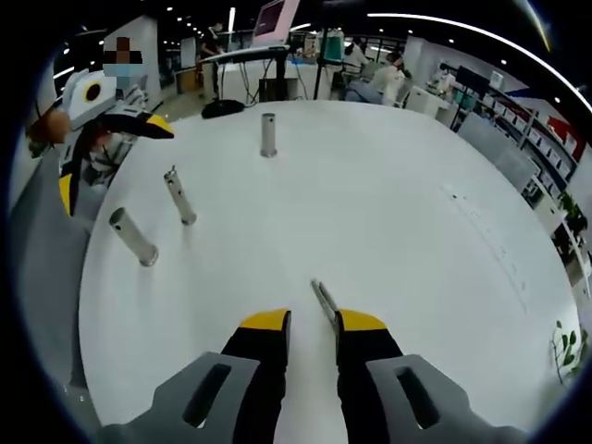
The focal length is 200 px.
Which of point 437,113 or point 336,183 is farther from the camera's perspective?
point 437,113

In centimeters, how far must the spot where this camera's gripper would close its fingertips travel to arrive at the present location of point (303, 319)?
1.9

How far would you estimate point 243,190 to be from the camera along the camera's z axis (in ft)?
0.743

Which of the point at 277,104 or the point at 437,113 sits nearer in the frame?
the point at 277,104

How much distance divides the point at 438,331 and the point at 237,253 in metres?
0.206

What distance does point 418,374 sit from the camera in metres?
0.044

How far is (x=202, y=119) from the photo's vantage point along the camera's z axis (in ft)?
1.256

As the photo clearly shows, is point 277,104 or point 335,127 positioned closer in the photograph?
point 335,127

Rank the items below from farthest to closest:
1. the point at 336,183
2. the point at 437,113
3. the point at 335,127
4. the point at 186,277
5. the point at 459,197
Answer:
the point at 437,113
the point at 335,127
the point at 459,197
the point at 336,183
the point at 186,277

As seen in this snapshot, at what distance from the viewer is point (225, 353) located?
0.064m

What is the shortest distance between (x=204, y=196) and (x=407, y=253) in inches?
9.51

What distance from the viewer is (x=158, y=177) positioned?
0.769ft

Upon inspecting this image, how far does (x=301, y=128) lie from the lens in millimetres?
359

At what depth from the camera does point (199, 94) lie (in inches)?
132.15

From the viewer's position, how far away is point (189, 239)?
174 mm

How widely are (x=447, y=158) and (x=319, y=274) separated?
0.467 meters

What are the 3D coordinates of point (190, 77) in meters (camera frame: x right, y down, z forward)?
(-2.935, -3.765, 3.232)

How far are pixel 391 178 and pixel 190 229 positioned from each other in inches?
11.05

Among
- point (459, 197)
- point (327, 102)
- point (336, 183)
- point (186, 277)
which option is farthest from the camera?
point (327, 102)

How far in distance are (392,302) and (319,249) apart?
0.279 feet

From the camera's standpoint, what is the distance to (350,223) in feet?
0.682

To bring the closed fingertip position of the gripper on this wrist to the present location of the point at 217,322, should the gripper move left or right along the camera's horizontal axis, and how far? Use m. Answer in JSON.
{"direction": "left", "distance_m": 0.073}

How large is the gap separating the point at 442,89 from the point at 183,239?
198.51 inches

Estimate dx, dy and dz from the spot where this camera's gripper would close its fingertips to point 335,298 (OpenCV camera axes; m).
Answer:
(0.020, -0.002, 0.028)

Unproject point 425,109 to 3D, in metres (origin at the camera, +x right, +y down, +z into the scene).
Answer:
(1.876, -1.825, 2.266)

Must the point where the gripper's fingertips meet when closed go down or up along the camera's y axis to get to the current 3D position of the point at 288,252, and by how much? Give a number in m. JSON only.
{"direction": "up", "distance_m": 0.037}

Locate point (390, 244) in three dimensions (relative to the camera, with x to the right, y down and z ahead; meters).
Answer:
(0.090, 0.020, 0.195)
